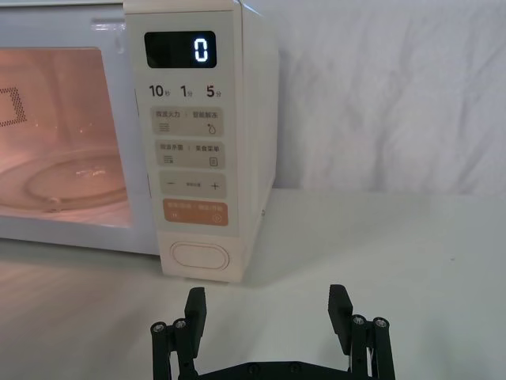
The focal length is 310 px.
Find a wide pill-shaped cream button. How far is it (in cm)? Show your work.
Location: (202, 256)
Edges: (170, 251), (229, 258)
Size in the image = sqrt((229 - 170)^2 + (258 - 251)^2) = 59 px
Real size: about 5.8 cm
Depth = focal length * real size / size in the image = 310 * 5.8 / 59 = 30.5 cm
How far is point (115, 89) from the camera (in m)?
0.242
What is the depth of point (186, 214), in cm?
27.8
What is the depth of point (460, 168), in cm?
56.2
